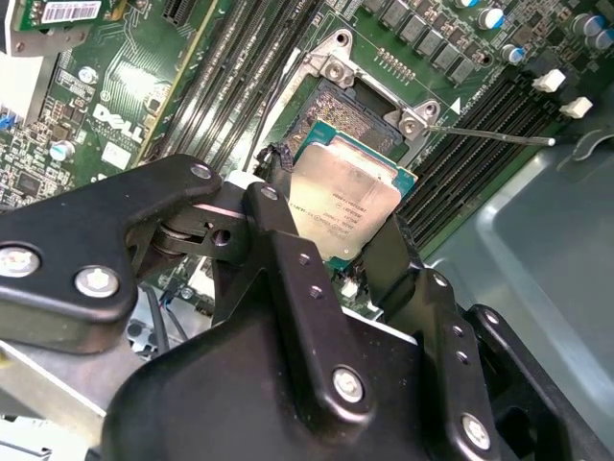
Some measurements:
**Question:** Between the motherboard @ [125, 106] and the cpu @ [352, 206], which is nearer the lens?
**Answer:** The closer one is the cpu.

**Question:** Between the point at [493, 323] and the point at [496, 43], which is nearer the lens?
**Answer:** The closer one is the point at [493, 323].

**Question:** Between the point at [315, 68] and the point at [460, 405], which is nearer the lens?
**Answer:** The closer one is the point at [460, 405].

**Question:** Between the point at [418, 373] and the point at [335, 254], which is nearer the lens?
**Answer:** The closer one is the point at [418, 373].

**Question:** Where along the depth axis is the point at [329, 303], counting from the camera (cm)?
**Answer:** About 7.9cm from the camera.

